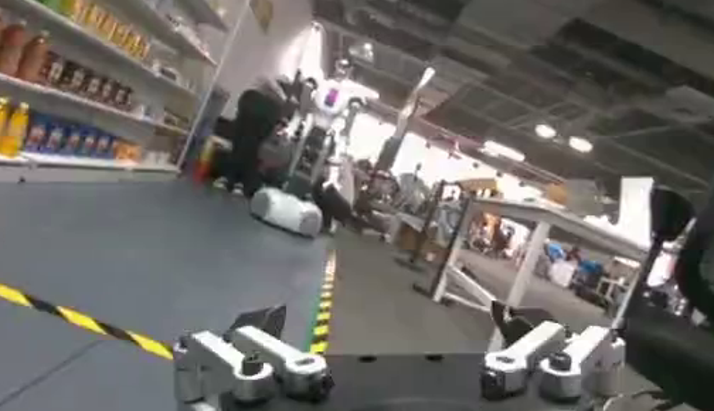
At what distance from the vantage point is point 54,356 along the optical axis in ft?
3.306

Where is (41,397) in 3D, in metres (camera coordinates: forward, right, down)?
(0.867, -0.575, 0.350)

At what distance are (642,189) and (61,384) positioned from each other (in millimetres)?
2094

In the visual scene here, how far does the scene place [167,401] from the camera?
1.005 meters

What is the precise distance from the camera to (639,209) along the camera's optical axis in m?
1.957

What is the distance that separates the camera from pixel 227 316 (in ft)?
5.345

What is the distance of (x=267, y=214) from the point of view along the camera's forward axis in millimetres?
4292

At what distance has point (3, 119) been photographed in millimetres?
1924

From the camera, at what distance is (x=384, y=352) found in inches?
77.41

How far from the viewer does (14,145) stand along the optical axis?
6.693 feet

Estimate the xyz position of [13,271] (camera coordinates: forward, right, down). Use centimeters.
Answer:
(133.4, -96.3, 18.5)

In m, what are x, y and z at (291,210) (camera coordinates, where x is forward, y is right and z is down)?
(4.309, -0.598, 0.046)

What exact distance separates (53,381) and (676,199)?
1.239 metres

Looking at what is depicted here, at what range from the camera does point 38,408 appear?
2.736 feet
